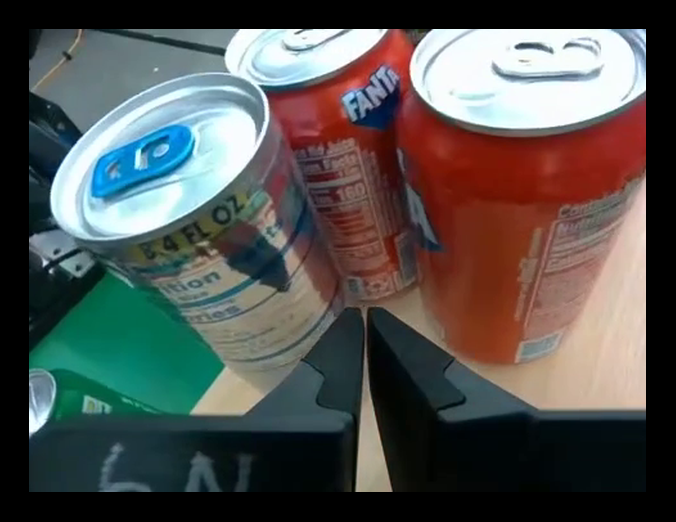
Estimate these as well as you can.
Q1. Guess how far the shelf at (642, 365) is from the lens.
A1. 166 mm.

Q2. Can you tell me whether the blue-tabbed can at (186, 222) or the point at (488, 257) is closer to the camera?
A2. The blue-tabbed can at (186, 222).

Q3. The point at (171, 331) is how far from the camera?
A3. 408 mm.

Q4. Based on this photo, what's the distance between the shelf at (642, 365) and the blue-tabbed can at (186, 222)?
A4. 180 mm.

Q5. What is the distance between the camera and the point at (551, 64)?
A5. 94 mm.

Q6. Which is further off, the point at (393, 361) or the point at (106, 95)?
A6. The point at (106, 95).

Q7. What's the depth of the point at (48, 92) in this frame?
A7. 2754 mm.

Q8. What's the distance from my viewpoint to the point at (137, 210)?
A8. 85 mm.

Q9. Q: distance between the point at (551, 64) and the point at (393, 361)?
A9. 76 mm.

